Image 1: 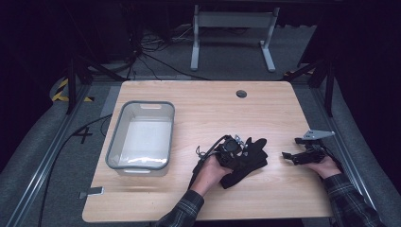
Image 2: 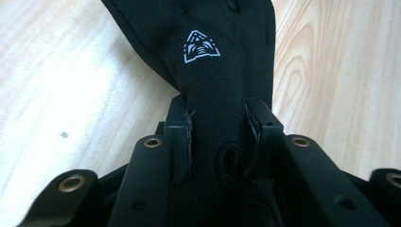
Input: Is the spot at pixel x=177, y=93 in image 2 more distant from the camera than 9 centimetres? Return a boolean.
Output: true
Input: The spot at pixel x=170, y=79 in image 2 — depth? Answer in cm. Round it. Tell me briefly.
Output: Close to 12 centimetres.
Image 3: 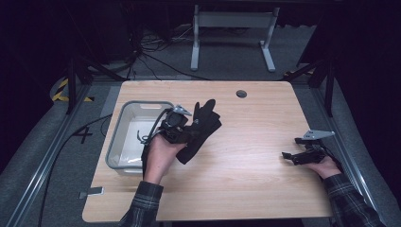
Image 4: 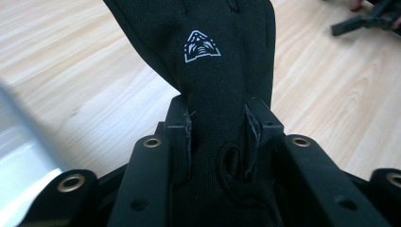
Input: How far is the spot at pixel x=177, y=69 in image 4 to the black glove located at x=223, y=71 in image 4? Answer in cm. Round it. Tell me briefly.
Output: That's roughly 2 centimetres.
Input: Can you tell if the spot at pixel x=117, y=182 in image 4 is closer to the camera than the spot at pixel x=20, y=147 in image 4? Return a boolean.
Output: true
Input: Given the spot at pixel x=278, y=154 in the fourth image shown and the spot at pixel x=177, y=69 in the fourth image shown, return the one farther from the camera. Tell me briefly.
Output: The spot at pixel x=177, y=69 in the fourth image shown is further away.
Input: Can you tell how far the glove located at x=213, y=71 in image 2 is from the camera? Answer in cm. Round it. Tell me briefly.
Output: Close to 9 centimetres.
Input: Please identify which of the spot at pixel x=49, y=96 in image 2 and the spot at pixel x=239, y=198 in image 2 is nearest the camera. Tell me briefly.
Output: Going with the spot at pixel x=239, y=198 in image 2.
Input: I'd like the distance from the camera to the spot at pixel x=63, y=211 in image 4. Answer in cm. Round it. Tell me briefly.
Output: Around 5 centimetres.
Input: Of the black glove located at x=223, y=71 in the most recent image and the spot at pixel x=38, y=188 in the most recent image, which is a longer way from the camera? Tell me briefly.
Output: The spot at pixel x=38, y=188 in the most recent image is more distant.
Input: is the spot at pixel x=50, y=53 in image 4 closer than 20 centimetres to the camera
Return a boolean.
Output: false
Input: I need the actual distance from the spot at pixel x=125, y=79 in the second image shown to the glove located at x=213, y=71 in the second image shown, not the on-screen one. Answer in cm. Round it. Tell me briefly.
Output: It comes to 7 centimetres.
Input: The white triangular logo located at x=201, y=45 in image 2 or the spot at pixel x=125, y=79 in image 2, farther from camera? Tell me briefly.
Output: The spot at pixel x=125, y=79 in image 2, it's more distant.
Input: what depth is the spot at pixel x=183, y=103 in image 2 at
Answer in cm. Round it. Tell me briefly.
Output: Depth: 10 centimetres.
